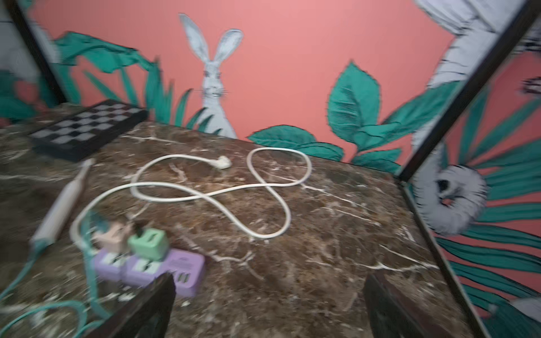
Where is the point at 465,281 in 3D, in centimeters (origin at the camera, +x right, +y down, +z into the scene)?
(43.0, 21.8, 41.0)

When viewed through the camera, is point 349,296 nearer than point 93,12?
Yes

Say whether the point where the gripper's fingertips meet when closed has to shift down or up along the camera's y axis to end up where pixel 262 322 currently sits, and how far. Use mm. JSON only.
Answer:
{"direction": "down", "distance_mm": 157}

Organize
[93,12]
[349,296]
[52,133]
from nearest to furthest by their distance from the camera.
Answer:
[349,296]
[52,133]
[93,12]

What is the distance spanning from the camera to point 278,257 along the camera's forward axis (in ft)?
1.183

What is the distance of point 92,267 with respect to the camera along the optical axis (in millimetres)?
277

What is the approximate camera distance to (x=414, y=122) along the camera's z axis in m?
0.563

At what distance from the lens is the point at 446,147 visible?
0.531 m

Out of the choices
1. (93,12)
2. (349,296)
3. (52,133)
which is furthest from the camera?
(93,12)

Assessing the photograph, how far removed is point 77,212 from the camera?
1.213 ft

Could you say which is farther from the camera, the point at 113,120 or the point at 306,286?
the point at 113,120

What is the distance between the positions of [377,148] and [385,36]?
29.7cm

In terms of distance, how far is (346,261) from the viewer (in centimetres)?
37.4

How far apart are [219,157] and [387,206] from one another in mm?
480

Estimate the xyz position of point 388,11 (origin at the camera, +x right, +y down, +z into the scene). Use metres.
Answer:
(0.277, -0.347, 0.435)

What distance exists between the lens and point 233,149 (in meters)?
0.591

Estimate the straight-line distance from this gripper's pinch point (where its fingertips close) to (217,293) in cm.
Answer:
25.6

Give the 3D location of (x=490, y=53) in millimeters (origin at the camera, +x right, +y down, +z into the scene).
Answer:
(515, -261, 437)

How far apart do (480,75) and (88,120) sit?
101.8cm

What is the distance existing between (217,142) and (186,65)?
22.5 cm

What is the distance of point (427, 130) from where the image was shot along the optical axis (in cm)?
57.1

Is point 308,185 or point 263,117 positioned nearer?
point 308,185

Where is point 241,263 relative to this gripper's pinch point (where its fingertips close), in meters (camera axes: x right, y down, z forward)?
(-0.049, 0.101, 0.247)

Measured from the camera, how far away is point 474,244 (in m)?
0.409

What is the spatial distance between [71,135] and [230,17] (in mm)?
485

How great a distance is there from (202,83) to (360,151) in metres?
0.553

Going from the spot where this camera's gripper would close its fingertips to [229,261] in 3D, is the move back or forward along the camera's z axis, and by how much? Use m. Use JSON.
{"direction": "forward", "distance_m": 0.246}
